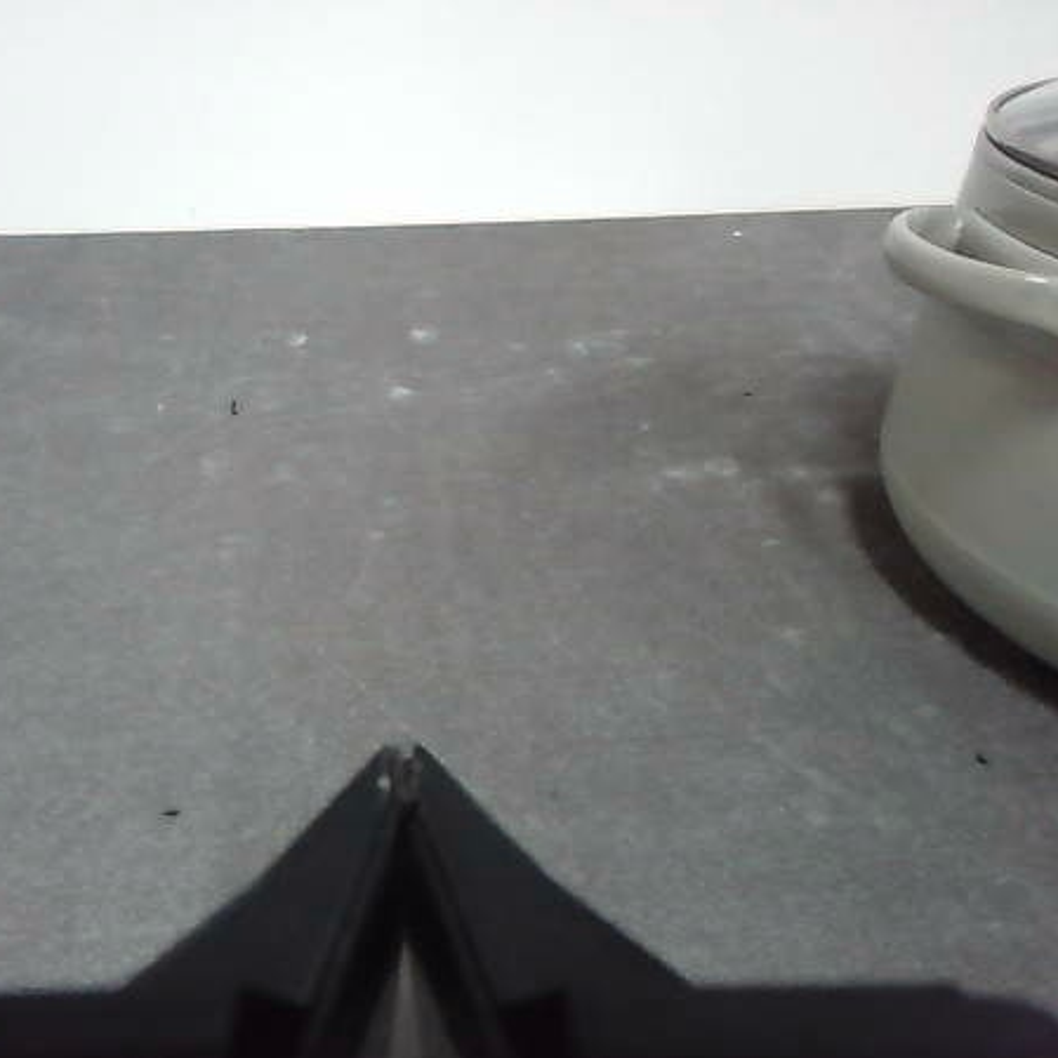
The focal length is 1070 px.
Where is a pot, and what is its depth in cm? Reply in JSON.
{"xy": [1009, 434], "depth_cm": 29.3}
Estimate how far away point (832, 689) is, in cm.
32.1
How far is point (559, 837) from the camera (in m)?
0.275
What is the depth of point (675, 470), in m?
0.433
